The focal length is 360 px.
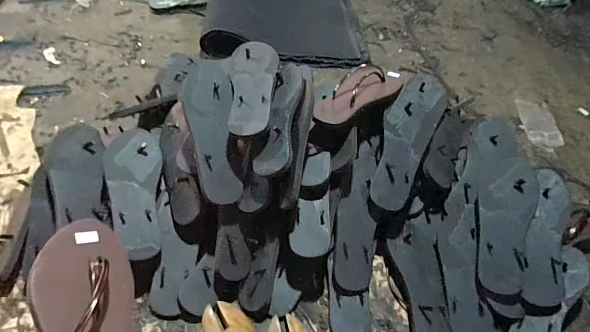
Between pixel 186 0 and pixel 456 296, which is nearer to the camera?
pixel 456 296

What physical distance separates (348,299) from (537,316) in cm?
32.2

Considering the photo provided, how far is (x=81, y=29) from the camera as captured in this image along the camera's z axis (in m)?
1.183

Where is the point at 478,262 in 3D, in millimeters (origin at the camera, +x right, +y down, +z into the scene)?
(338, 178, 660)

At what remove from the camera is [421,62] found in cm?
123.1

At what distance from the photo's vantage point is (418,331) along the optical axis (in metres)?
0.632

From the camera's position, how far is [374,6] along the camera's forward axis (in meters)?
1.473

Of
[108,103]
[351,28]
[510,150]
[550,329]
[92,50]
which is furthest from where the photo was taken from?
[351,28]

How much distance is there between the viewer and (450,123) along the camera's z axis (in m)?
0.811

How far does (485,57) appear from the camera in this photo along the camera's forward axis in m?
1.356

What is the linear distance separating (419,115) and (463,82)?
0.632 m

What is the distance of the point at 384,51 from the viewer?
1.275 meters

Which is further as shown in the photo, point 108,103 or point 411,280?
point 108,103

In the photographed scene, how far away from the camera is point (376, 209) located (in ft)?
2.325

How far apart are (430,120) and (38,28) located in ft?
4.056

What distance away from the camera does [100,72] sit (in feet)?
3.450

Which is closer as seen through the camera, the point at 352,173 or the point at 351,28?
the point at 352,173

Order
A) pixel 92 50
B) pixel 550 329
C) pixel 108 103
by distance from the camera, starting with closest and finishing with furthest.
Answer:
pixel 550 329
pixel 108 103
pixel 92 50

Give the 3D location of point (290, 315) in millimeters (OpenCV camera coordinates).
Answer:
(-9, 264, 632)

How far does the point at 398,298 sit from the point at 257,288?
0.872 feet

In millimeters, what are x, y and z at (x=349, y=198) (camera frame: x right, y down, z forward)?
(105, 61, 685)

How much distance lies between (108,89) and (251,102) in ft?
1.952

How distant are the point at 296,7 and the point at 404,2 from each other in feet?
1.657
